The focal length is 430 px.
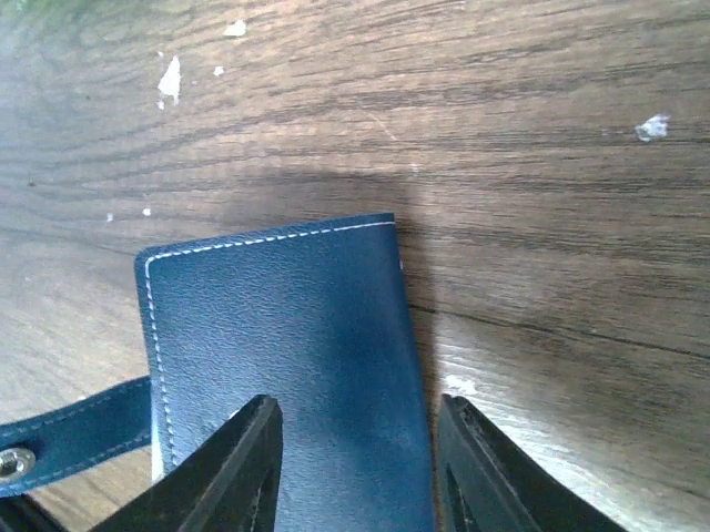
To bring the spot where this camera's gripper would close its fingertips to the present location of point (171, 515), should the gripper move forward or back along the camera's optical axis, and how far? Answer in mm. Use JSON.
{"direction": "back", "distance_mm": 43}

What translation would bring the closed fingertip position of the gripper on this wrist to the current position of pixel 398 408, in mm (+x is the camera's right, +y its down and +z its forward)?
(11, 4, 22)

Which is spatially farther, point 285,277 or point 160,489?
point 285,277

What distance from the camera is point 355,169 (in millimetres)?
136

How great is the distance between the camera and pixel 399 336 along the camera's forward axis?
0.390 ft

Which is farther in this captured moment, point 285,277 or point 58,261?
point 58,261

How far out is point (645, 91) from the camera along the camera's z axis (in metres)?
0.094

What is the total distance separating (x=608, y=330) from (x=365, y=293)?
59mm

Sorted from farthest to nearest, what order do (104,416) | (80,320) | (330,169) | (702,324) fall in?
(80,320), (330,169), (104,416), (702,324)

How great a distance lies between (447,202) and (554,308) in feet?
0.128

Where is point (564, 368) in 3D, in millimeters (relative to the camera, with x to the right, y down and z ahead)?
(52, 25, 106)

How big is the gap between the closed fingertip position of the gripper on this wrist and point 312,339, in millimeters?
28

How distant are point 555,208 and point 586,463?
0.063 metres

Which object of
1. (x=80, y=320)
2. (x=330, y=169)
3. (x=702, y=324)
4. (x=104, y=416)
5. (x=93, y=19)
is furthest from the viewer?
(x=80, y=320)

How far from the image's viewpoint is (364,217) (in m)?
0.117

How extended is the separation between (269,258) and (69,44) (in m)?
0.209

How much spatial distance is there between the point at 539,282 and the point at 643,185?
0.031 metres

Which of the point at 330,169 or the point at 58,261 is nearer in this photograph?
the point at 330,169

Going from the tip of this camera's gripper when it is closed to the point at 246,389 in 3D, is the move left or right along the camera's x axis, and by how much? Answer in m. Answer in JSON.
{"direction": "left", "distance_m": 0.030}

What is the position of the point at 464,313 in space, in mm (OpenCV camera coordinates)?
(31, 13, 119)

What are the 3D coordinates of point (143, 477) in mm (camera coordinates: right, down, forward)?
(-106, 107, 216)

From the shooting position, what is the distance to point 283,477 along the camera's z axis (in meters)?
0.116

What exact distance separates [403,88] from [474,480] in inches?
4.04

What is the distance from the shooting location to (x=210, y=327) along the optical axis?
0.118 meters

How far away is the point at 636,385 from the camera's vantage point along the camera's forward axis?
9.8 cm

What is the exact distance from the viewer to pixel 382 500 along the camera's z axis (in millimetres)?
117

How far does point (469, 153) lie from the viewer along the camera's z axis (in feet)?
0.380
